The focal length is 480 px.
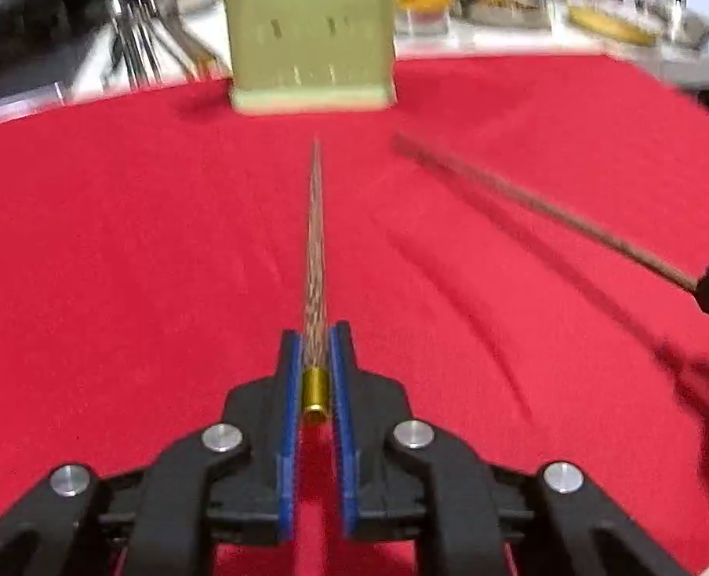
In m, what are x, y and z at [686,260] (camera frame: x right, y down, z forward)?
(0.214, -0.010, 0.257)

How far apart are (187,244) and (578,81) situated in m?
0.435

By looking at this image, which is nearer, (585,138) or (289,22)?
(289,22)

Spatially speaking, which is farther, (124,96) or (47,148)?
(124,96)

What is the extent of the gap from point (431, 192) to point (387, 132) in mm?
80

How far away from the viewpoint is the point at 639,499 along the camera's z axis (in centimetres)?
15.8

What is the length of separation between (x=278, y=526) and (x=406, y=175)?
26.4 centimetres

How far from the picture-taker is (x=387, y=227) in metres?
0.267

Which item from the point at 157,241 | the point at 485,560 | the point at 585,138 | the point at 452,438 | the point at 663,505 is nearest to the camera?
the point at 485,560

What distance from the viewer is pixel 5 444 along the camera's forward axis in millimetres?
158

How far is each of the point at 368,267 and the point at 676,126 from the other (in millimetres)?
385

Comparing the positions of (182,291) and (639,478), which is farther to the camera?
(182,291)

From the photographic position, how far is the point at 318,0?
1.016 feet

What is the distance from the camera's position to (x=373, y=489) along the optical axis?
74mm

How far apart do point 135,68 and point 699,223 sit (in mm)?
545

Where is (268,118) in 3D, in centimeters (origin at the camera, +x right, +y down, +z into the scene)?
(-6.6, -13.2, 35.6)

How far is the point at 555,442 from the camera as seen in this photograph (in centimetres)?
17.8

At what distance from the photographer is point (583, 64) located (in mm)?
490

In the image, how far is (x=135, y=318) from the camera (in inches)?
8.40

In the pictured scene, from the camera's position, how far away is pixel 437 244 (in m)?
0.259

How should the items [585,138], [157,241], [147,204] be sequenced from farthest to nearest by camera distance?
[585,138] → [147,204] → [157,241]

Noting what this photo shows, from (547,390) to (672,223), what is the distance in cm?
18.4

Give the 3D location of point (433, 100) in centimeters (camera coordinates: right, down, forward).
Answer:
(7.0, -15.8, 38.8)
